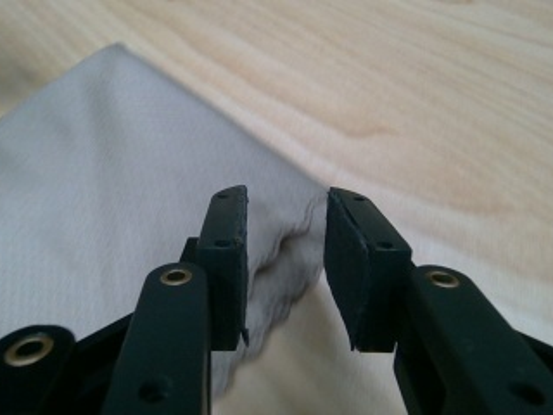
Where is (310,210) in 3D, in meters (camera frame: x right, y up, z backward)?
(0.011, -0.001, -0.122)

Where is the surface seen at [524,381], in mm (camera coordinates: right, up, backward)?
(31, -22, -49)

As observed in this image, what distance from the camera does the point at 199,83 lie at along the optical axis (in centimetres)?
16.6

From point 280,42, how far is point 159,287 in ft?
0.48

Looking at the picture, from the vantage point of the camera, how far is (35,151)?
13.1 centimetres

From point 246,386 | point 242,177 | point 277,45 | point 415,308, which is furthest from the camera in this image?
point 277,45

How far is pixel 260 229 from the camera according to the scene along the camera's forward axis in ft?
0.38

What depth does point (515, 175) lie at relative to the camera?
0.466 feet

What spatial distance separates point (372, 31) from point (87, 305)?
167mm

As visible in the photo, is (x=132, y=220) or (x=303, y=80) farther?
(x=303, y=80)

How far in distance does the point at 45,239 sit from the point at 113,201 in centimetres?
2.5

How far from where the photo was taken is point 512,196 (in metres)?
0.14

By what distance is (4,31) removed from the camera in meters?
0.19

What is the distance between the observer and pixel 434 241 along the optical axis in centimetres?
13.0

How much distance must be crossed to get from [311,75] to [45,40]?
135 mm

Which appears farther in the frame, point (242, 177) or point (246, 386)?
point (242, 177)

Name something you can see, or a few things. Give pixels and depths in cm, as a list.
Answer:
- cloth (88, 173): 13.0 cm

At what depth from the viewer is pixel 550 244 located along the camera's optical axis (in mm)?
129
